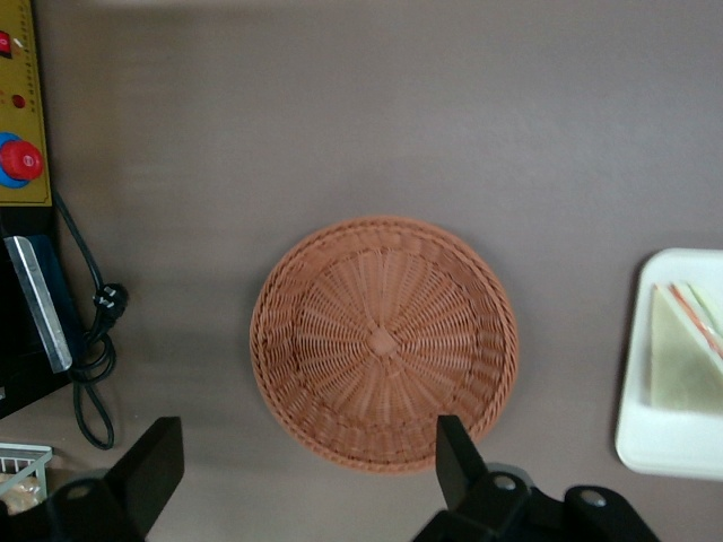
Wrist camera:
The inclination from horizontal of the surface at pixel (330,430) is 55°.
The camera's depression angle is 80°.
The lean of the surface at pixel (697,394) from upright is 89°.
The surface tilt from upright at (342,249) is 41°.
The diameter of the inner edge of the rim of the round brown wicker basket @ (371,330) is 272 mm.
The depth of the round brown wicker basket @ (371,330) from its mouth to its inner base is 40 mm.
